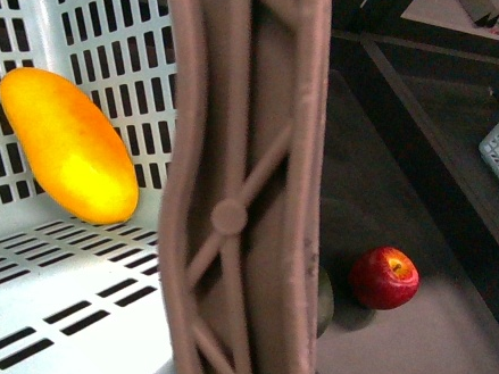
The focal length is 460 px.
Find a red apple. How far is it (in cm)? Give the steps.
Location: (384, 276)
Opposite edges: (354, 293), (413, 264)
Apparent size = √((413 − 354)² + (293 − 264)²) = 66 px
Real size ≈ 8.1 cm
Distance = focal length × real size / apparent size = 460 × 8.1 / 66 = 56.5 cm
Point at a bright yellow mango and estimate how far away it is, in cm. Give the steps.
Location: (78, 158)
Opposite edges: (30, 163), (110, 126)
Apparent size = √((110 − 30)² + (163 − 126)²) = 88 px
Real size ≈ 5.8 cm
Distance = focal length × real size / apparent size = 460 × 5.8 / 88 = 30.3 cm
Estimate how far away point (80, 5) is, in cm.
28.9
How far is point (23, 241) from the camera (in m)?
0.299
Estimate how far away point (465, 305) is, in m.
0.677
